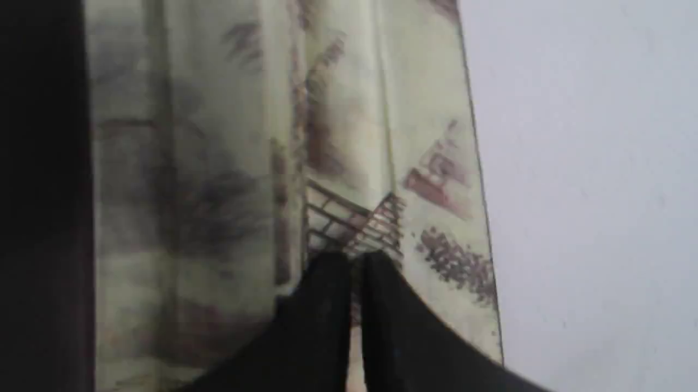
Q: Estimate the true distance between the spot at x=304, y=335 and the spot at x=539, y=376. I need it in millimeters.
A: 103
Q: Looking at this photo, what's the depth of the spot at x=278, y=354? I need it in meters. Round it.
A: 0.07
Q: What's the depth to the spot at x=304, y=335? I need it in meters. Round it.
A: 0.08
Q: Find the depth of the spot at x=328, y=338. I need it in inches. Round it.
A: 3
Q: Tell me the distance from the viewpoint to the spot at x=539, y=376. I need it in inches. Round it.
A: 6
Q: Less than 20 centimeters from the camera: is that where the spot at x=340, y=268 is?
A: Yes
